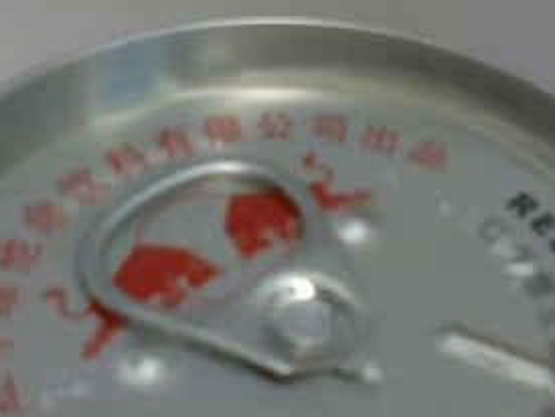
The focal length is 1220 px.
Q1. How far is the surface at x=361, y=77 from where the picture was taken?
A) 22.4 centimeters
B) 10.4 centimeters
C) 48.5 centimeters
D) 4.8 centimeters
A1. B)

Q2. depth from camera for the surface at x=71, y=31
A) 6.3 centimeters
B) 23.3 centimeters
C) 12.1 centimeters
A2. B)

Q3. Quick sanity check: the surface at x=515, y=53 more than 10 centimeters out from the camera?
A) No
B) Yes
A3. B)

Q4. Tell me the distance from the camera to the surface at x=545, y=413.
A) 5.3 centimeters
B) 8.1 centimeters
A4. B)

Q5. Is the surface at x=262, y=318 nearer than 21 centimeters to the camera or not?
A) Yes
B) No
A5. A)

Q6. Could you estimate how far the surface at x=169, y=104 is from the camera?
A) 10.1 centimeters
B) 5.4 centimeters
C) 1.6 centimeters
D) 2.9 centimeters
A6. A)

